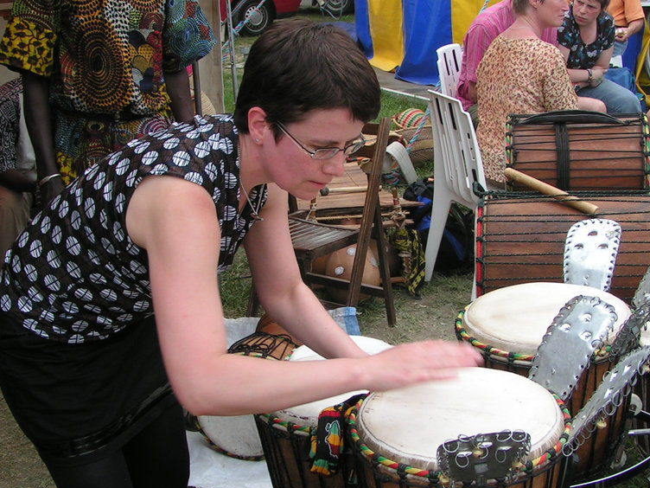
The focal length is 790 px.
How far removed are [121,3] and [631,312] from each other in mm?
1851

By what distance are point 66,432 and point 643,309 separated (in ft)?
4.42

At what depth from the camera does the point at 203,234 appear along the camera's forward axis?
130cm

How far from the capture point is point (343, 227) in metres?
4.15

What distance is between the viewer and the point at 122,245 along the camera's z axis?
1467 millimetres

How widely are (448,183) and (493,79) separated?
629 millimetres

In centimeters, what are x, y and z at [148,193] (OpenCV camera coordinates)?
(-31, -9, 137)

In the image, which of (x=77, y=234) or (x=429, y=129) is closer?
(x=77, y=234)

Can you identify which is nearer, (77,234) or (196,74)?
(77,234)

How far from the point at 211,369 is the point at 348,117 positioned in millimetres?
493

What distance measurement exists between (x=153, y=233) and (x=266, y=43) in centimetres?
38

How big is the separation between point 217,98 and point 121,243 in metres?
5.05

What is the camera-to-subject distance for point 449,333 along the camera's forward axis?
4.11 metres

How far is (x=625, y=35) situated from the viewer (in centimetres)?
683

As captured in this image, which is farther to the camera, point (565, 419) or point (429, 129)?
point (429, 129)

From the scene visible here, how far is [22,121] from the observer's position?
14.1 ft

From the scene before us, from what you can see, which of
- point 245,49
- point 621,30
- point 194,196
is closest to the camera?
point 194,196

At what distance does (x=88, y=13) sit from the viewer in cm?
258

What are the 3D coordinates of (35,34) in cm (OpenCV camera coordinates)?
(-94, -68, 257)

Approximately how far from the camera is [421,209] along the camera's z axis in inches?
197

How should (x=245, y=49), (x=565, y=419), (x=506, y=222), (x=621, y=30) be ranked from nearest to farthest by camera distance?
(x=565, y=419) < (x=506, y=222) < (x=621, y=30) < (x=245, y=49)

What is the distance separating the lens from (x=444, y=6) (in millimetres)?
8830

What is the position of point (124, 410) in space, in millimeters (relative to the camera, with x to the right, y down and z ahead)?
(-453, 376, 1768)
